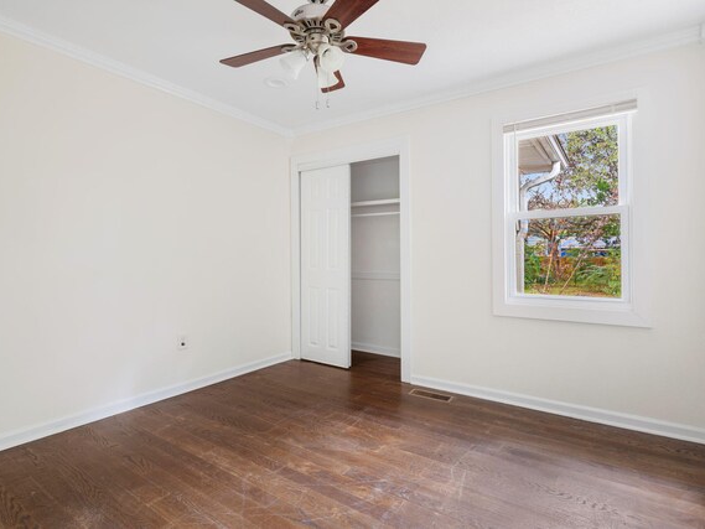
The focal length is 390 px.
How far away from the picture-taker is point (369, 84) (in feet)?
10.6

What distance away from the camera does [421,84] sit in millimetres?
3218

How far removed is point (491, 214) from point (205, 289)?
2.55m

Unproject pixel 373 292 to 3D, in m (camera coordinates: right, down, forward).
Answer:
(0.26, 0.35, 4.77)

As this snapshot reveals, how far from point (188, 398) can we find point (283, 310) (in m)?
1.39

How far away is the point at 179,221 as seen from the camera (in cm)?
331

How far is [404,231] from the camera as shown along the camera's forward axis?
360 centimetres

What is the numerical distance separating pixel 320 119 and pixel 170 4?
199 centimetres

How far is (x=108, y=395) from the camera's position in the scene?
2866mm

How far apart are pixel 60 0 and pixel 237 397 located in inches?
113

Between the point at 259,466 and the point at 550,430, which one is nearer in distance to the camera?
the point at 259,466

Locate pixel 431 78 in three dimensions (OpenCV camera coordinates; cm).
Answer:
(63, -148, 311)

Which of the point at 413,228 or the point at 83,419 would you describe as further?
the point at 413,228

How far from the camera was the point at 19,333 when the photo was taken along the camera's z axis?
7.99 ft

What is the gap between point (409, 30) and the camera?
2.45m

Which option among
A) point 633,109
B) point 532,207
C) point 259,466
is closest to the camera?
point 259,466

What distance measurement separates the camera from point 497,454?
2.33m

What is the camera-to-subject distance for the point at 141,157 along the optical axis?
3053mm

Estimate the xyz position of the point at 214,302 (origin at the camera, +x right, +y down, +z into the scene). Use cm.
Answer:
(-127, 36, 361)

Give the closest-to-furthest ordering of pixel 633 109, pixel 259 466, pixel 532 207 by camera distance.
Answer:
pixel 259 466
pixel 633 109
pixel 532 207

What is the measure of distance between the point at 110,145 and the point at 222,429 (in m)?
2.20

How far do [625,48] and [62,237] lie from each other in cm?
397

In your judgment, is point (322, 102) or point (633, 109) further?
point (322, 102)
